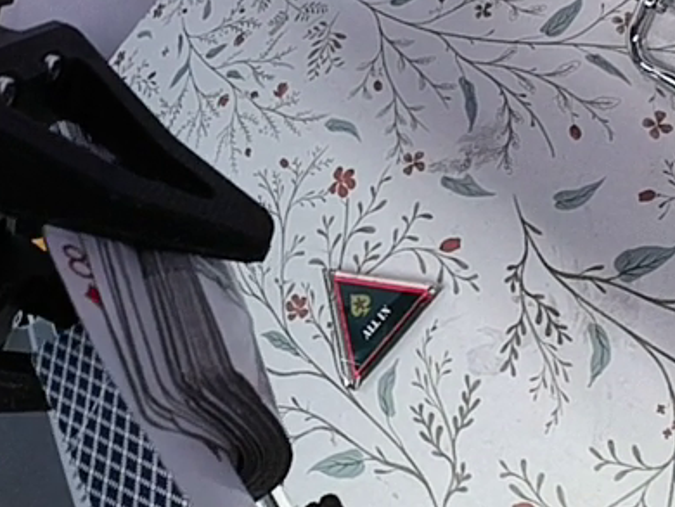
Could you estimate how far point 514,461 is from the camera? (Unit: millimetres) Its depth is about 244 mm.
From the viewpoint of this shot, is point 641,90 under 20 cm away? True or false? false
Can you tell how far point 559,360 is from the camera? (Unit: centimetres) I'd estimate 24.7 cm.
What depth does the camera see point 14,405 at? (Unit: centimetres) I'd estimate 12.6 cm.
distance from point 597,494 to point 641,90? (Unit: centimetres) It comes to 18.6 cm.
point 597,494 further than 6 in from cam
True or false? true
